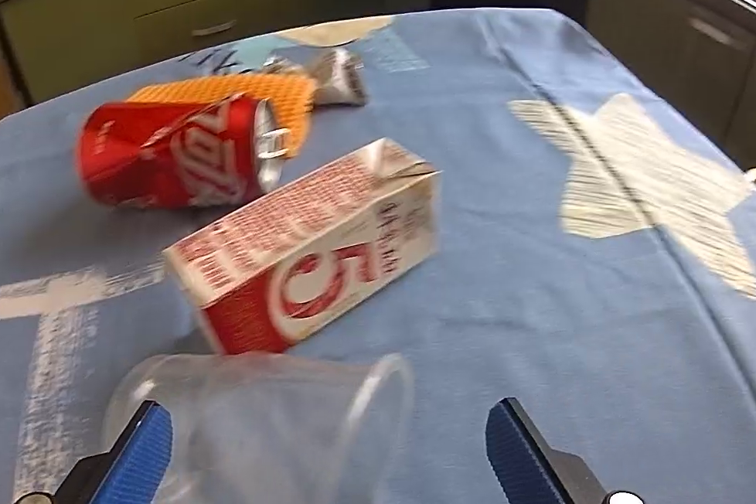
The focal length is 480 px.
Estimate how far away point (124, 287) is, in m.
0.234
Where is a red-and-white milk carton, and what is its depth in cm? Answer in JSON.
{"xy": [312, 265], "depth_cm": 18.0}
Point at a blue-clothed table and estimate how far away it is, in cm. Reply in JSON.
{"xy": [598, 396], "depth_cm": 17.4}
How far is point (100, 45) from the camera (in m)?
1.208
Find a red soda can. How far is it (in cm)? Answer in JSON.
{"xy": [181, 157], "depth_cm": 22.8}
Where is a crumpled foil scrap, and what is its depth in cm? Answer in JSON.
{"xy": [339, 76], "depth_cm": 32.7}
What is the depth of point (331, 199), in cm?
18.9
